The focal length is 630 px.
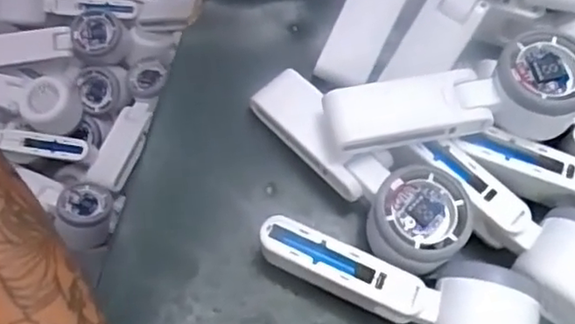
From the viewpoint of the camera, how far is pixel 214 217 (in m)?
0.430

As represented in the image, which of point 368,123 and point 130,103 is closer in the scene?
point 368,123

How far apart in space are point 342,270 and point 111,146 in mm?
404

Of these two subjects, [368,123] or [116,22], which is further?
[116,22]

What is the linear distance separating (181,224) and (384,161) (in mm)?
142

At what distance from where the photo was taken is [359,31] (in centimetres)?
44.7

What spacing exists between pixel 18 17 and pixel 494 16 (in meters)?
0.549

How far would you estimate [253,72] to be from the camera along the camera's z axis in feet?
1.502

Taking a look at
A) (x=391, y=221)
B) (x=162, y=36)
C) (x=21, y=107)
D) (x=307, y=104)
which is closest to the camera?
(x=391, y=221)

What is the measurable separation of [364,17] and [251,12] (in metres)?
0.095

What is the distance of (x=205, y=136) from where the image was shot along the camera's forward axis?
45.8 centimetres

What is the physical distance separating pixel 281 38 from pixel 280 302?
0.192m

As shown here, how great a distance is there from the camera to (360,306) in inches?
16.17

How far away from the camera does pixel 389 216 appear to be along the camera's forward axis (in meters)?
0.382

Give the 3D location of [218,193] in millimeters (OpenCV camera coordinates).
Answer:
(-48, 21, 438)

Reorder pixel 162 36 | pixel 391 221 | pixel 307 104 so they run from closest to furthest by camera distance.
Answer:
pixel 391 221 → pixel 307 104 → pixel 162 36

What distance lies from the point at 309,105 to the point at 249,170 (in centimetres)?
6.4

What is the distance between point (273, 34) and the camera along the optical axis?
0.474m

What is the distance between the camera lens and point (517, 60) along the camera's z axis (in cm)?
39.1

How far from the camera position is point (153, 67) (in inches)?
28.66

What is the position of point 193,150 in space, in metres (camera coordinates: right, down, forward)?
(-0.068, -0.010, 0.453)

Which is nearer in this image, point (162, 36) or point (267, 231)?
point (267, 231)

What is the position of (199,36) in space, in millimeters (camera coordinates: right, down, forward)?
(-65, -93, 451)
